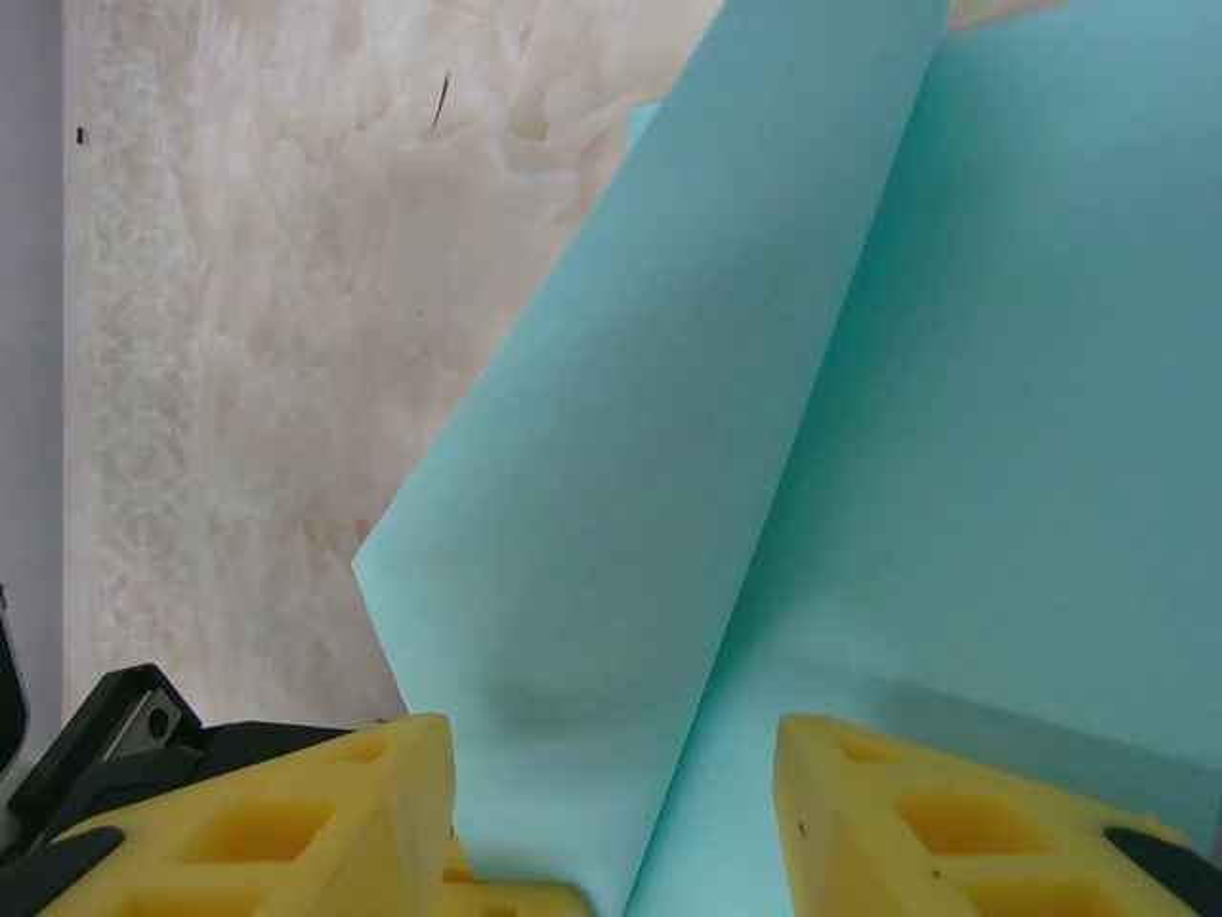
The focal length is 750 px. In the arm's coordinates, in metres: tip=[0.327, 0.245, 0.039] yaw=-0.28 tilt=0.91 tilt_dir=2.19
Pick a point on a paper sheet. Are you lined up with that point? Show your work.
Paper sheet: pixel (986, 577)
Going straight down, the gripper lands at: (759, 705)
Error right in the picture ≈ 0.033 m
Error up in the picture ≈ 0.021 m
Picture right, in the arm's axes = (cos(yaw), sin(yaw)) = (cos(-0.28), sin(-0.28)) = (0.961, -0.276)
Picture up, in the arm's axes = (-sin(yaw), cos(yaw)) = (0.276, 0.961)
Move = error right * picture right + error up * picture up = 0.033 * (0.961, -0.276) + 0.021 * (0.276, 0.961) = (0.038, 0.011) m
Target = tip + move = (0.327, 0.245) + (0.038, 0.011) = (0.365, 0.256) m
Distance to move = sqrt(0.038^2 + 0.011^2) = 0.040 m
Lined up (within 0.02 m)? 0.040 >= 0.02, so no
